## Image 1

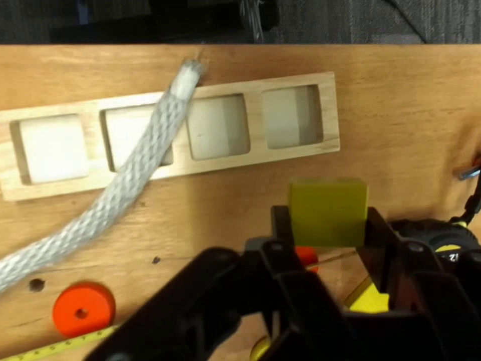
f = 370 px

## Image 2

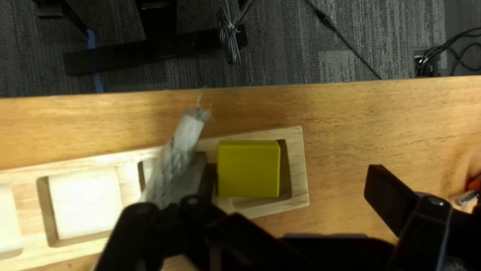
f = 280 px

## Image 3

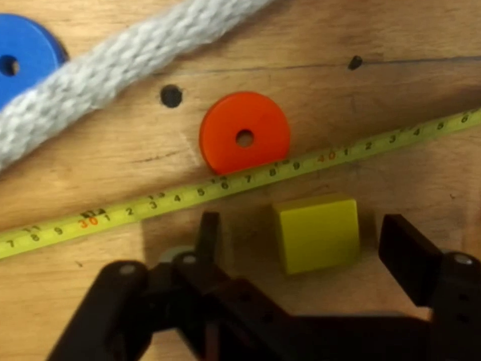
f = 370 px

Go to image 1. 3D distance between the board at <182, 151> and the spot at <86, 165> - 6.1 centimeters
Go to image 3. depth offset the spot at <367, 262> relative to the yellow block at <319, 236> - 2.4 centimeters
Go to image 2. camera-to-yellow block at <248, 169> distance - 13.8 centimeters
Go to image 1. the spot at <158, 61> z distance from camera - 24.2 centimeters
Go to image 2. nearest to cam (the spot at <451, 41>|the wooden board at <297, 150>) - the wooden board at <297, 150>
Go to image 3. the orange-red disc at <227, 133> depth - 14.4 centimeters
